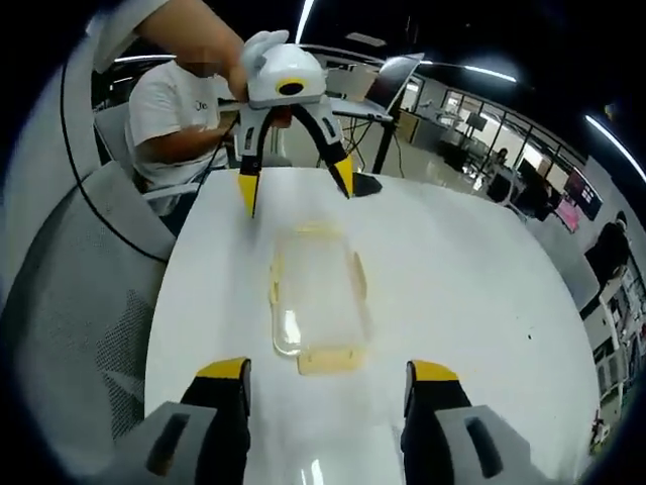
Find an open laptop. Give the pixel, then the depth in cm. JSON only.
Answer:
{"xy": [395, 81], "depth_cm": 44.4}

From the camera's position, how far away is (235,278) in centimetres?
25.1

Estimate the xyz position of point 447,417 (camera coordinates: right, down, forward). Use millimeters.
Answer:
(42, 54, 48)

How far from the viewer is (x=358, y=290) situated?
0.883 ft

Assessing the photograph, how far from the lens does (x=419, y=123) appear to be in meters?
3.61

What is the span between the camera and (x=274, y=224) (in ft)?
1.08

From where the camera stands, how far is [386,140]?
708 mm

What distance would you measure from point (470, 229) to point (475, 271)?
163 millimetres

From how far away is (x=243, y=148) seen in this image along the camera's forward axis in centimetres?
20.0

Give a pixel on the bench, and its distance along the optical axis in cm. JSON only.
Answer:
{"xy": [473, 293], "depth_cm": 30.1}

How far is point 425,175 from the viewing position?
2.75 meters

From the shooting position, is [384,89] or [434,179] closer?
[384,89]

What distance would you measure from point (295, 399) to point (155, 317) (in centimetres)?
18.6

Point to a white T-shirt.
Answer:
(172,106)

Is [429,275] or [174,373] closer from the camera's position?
[174,373]

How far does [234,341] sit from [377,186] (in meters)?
0.41

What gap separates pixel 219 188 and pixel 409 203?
420 mm

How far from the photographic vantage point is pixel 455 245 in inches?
15.16

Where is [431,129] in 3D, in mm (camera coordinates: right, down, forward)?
(2399, -2863, 3679)

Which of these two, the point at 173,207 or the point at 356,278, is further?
the point at 173,207
